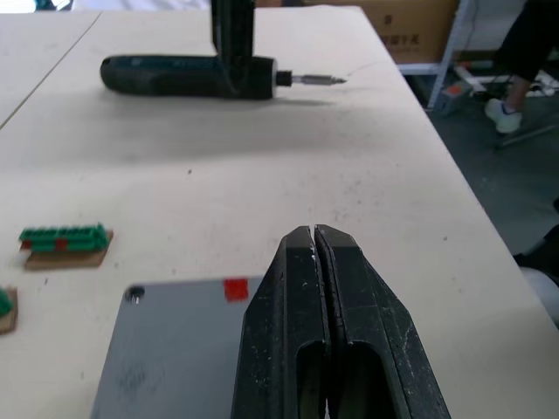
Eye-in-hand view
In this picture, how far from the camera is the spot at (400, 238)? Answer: approximately 22.2 cm
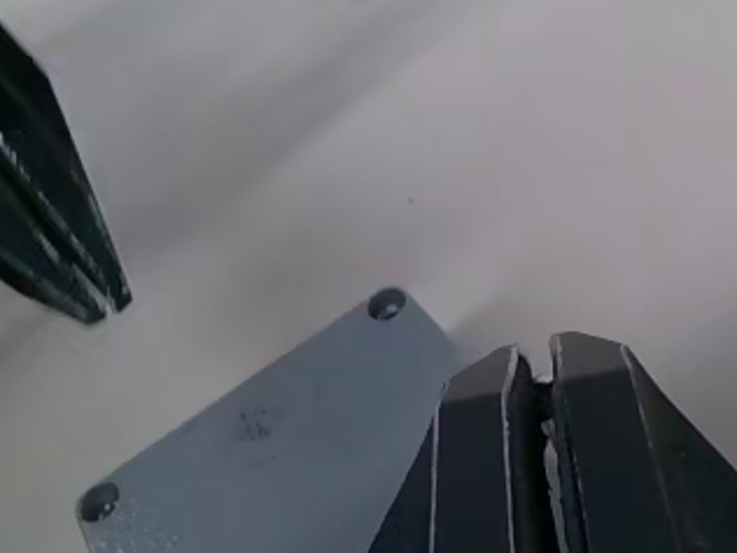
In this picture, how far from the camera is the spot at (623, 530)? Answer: approximately 6.5 cm
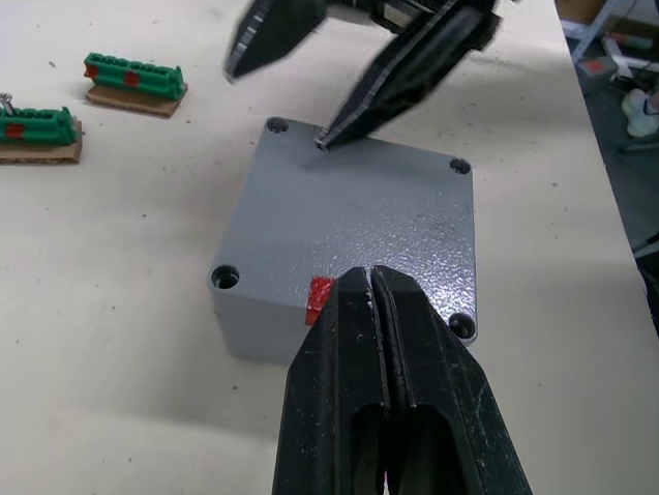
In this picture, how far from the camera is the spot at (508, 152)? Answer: approximately 24.0 cm
